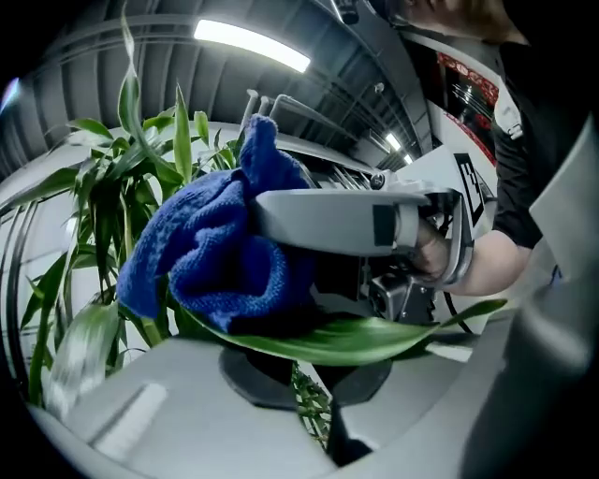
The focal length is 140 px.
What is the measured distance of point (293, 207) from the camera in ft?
0.249

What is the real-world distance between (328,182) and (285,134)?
3.806 ft

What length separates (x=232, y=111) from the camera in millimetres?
1362

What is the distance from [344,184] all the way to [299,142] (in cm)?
100.4

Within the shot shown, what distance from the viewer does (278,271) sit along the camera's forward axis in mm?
66

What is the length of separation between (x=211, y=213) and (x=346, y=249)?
0.244 ft

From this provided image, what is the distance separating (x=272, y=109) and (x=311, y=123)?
3.244ft

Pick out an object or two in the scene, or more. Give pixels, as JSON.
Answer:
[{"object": "long leaf", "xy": [374, 337]}]

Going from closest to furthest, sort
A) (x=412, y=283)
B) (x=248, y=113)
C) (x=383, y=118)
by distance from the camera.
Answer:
(x=412, y=283) → (x=248, y=113) → (x=383, y=118)

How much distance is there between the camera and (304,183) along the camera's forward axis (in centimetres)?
10.4

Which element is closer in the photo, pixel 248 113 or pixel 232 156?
pixel 232 156

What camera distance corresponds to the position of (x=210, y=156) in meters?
0.232

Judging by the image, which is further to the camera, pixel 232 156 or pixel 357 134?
pixel 357 134

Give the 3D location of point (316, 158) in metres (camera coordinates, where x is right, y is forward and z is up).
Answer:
(0.249, 1.840, 1.091)

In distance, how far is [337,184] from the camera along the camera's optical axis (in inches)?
73.39

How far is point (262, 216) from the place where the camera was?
3.11 inches

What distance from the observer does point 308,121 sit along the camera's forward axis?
6.421 feet

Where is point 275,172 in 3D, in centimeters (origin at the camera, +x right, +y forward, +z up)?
(-1.5, 8.5, 4.0)
